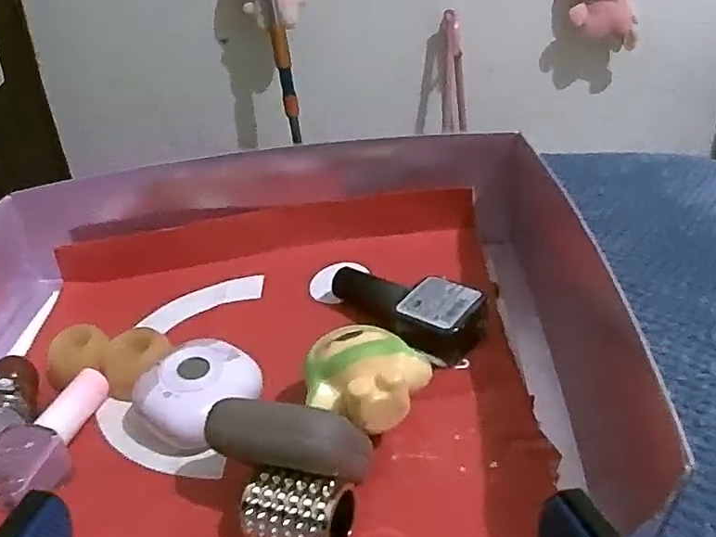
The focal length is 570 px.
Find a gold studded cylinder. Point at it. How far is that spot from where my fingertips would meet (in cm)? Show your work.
Where the fingertips would meet: at (307, 489), depth ≈ 12.9 cm
Gold studded cylinder: at (298, 512), depth ≈ 16.3 cm
Forward = object depth - fingertip depth = 16.3 - 12.9 = 3.4 cm
Right of the fingertips ≈ -0.3 cm
Down from the fingertips ≈ 1.7 cm
Distance = sqrt(forward^2 + right^2 + down^2) = sqrt(3.4^2 + (-0.3)^2 + 1.7^2) = 3.8 cm
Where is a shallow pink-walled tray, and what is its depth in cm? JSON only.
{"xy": [608, 283], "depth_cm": 15.8}
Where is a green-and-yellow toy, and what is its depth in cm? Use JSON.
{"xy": [367, 380], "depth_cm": 19.1}
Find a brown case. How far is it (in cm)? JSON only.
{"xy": [288, 438], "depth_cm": 16.6}
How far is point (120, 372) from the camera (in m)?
0.250
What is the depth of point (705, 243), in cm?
28.3
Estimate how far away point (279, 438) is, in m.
0.167
